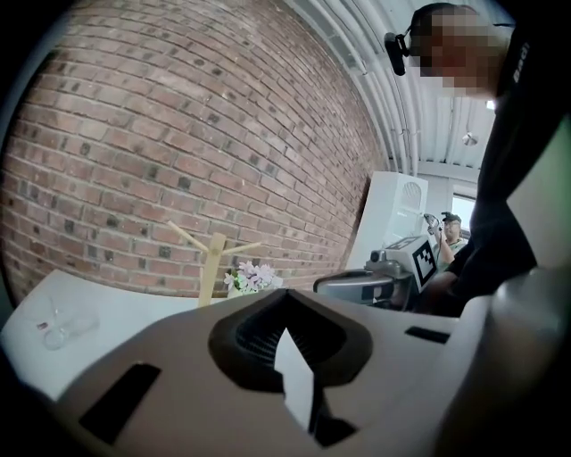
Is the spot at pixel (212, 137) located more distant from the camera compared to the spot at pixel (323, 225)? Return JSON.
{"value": false}
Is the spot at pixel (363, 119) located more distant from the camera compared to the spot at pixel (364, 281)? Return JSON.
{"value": true}
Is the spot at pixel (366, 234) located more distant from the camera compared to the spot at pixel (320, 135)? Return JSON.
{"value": true}
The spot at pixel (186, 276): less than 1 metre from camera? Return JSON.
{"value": true}
